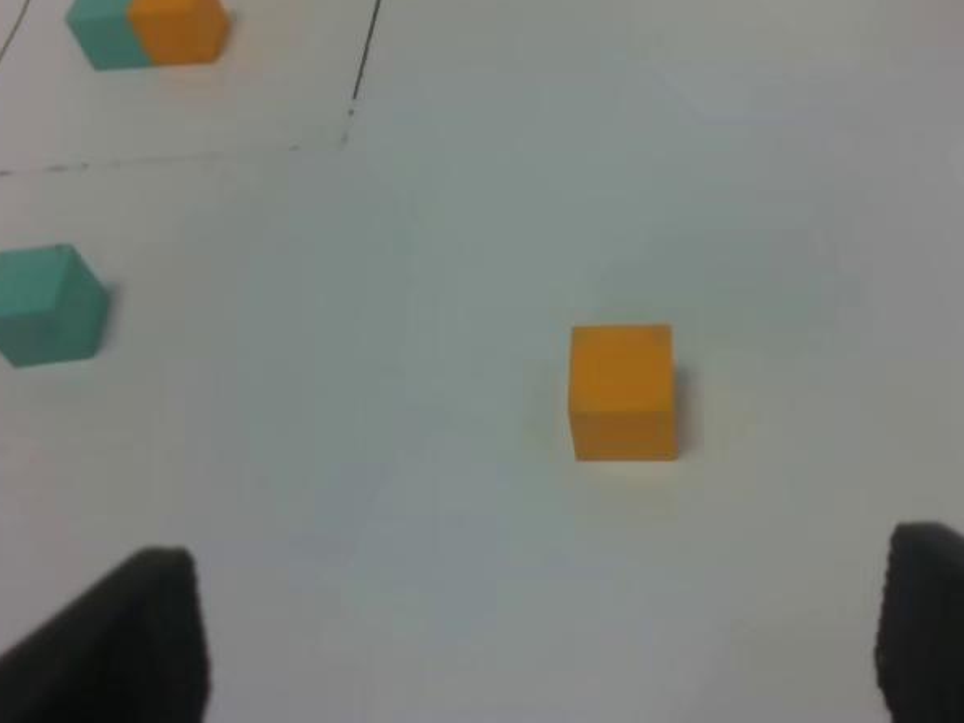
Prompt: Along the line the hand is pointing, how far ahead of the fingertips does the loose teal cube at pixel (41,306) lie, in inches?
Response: 12.7

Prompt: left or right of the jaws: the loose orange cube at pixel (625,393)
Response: right

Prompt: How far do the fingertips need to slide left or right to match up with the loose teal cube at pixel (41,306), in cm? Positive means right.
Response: -19.8

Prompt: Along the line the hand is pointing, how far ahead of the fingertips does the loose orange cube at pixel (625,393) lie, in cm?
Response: 24.1

